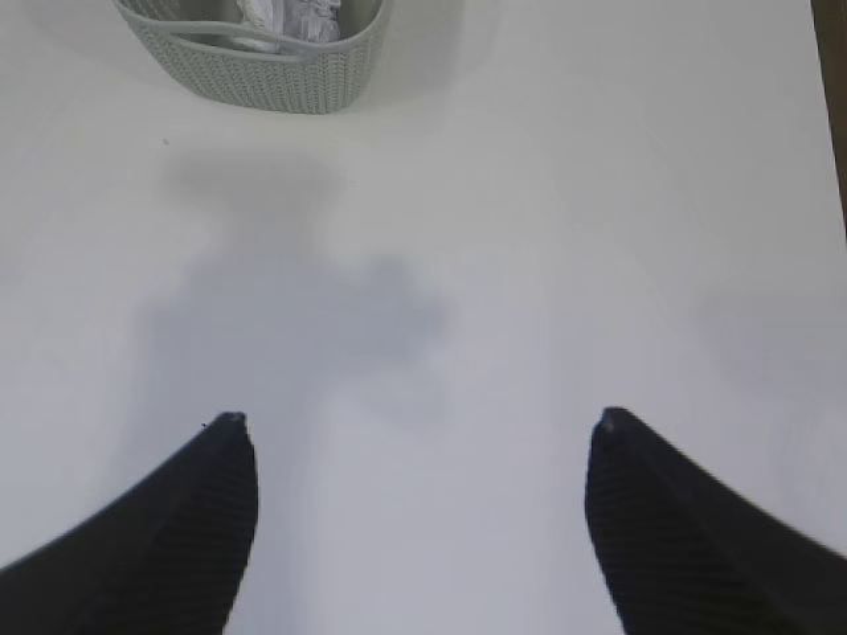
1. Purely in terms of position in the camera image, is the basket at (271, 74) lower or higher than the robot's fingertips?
The basket at (271, 74) is higher in the camera image.
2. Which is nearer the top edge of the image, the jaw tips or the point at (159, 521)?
The jaw tips are closer to the top edge than the point at (159, 521).
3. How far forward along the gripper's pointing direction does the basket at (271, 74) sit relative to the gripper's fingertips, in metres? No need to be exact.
0.29m.
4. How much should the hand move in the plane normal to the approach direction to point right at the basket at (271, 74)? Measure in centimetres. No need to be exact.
The gripper should go 8cm to the left and 3cm up.
